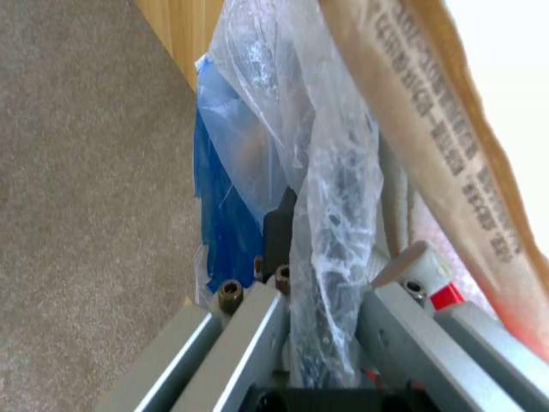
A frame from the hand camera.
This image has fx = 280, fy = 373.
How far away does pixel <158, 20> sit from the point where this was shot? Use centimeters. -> 50.4 cm.
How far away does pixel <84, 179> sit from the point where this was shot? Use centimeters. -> 43.9 cm.
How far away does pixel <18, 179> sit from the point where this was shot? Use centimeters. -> 41.7 cm.
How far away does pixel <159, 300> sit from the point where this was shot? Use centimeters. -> 42.2 cm.
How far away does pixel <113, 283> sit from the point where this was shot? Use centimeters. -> 41.2 cm.
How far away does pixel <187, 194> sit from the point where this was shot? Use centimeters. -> 47.4 cm.
